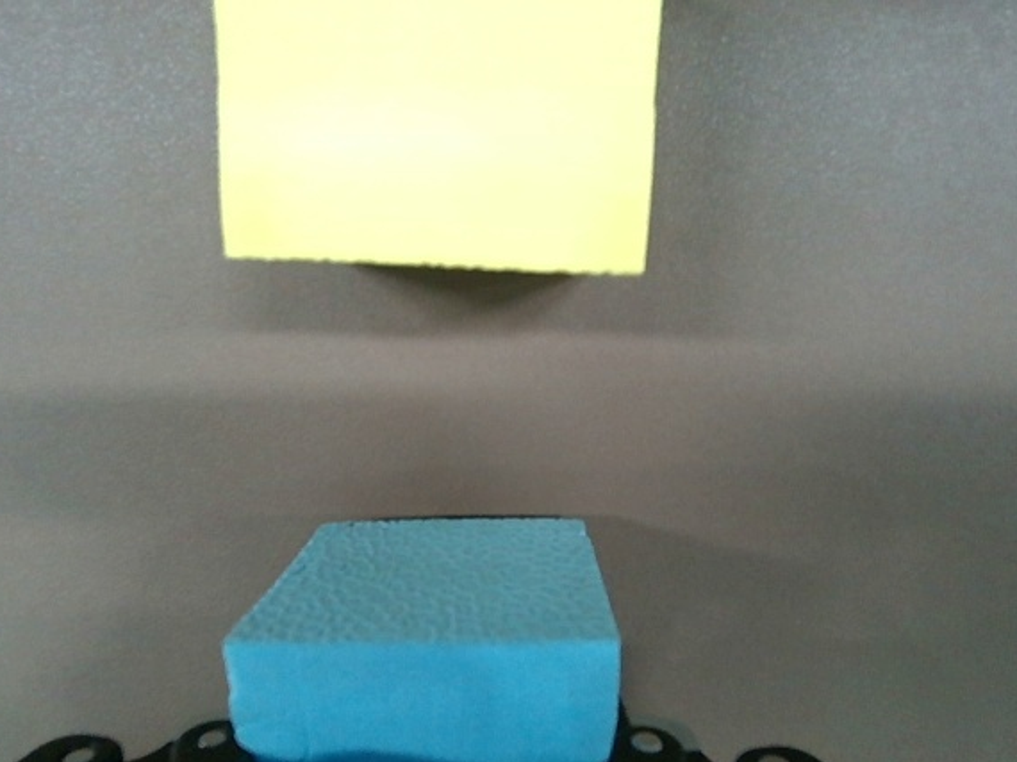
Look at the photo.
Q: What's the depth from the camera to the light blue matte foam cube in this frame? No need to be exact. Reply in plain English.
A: Looks like 106 millimeters.
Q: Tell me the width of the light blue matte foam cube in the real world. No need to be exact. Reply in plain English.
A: About 61 millimeters.
